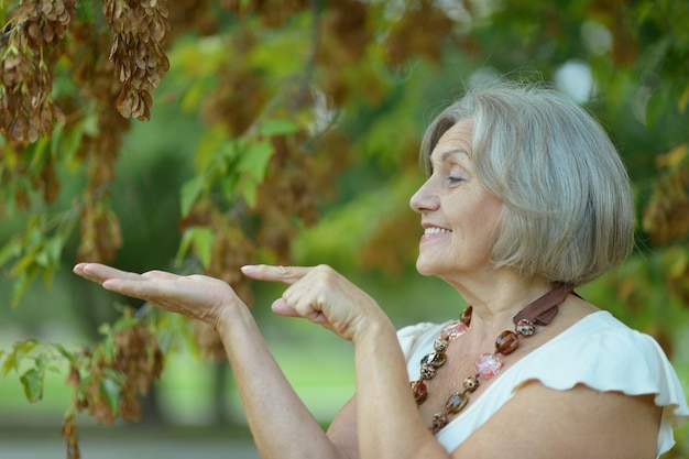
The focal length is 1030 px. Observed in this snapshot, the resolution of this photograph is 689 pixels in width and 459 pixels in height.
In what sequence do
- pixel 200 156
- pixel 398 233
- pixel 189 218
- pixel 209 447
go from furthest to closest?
pixel 209 447, pixel 398 233, pixel 200 156, pixel 189 218

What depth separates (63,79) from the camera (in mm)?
3830

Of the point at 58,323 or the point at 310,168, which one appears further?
the point at 58,323

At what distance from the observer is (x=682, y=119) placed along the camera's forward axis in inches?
191

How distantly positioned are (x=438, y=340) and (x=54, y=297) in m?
18.6

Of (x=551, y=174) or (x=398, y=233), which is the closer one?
(x=551, y=174)

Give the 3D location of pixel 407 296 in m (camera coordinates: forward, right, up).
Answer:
(17.09, 1.05, -1.11)

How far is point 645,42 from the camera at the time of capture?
18.0 feet

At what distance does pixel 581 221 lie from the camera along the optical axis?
252cm

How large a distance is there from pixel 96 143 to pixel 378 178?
8673 mm

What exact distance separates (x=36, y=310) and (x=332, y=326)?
721 inches

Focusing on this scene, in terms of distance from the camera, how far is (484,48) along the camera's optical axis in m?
6.85

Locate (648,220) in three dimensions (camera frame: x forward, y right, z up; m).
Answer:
(4.11, 1.21, 0.04)

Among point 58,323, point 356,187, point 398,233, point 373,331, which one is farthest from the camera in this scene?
point 58,323

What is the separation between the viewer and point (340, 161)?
7141mm

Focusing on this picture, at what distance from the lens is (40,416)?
2342 cm

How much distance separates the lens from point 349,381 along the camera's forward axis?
44.0 metres

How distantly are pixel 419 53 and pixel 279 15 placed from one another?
105cm

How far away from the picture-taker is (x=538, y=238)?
2.52 m

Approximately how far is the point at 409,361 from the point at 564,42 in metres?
3.24

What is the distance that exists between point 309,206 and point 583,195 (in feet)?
5.82

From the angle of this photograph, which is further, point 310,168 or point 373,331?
point 310,168

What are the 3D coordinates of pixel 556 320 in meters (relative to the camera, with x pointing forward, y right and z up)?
(2.55, 0.52, -0.23)
